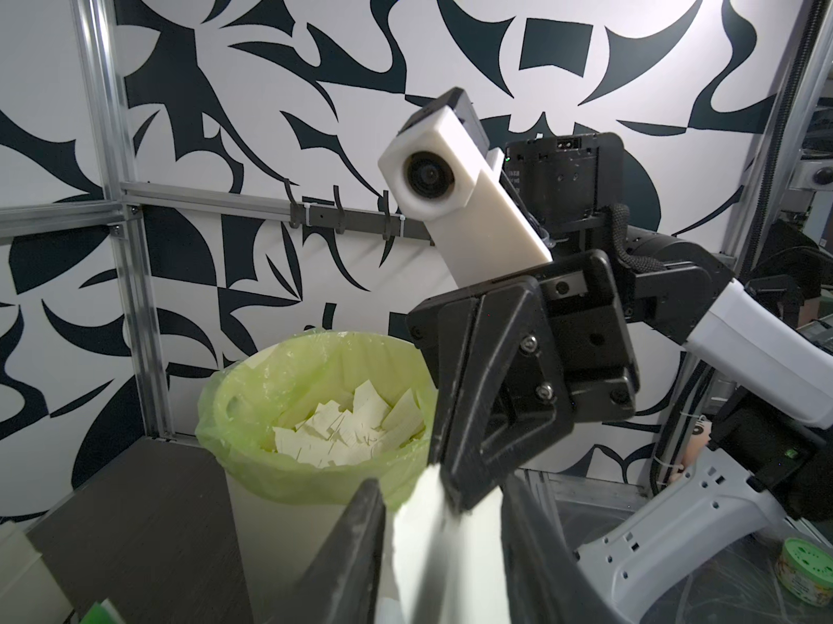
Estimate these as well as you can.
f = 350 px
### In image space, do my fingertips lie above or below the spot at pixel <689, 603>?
Above

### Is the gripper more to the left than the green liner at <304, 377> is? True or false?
False

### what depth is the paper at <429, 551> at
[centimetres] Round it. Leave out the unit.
9

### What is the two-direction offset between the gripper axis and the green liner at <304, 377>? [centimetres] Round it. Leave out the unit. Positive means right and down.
[-18, 22]

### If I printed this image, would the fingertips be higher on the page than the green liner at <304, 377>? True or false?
False

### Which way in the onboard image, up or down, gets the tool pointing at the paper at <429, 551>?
down

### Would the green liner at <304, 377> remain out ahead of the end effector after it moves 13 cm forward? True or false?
True

